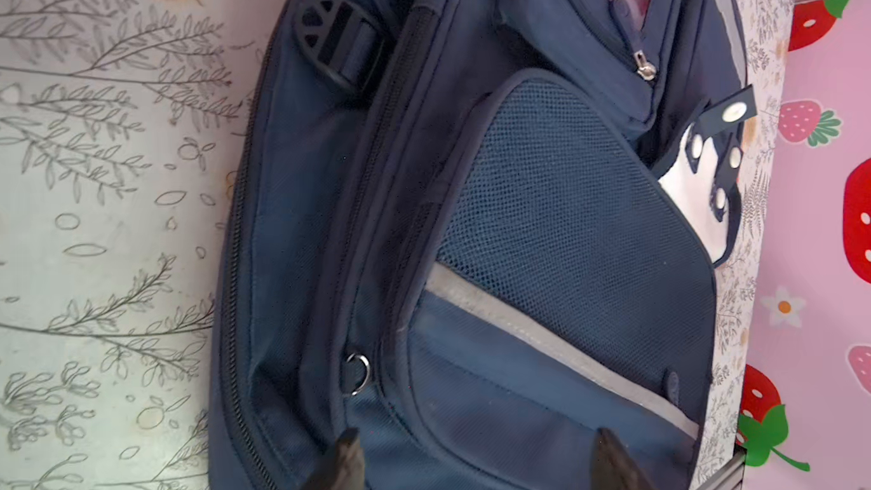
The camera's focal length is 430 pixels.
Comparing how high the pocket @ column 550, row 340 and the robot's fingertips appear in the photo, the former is higher.
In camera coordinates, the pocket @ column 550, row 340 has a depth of 186 mm.
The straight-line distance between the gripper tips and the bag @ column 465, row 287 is 66 mm.
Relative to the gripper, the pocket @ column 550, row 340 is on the right.
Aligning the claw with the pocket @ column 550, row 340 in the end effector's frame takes 32 mm right and 44 mm down.
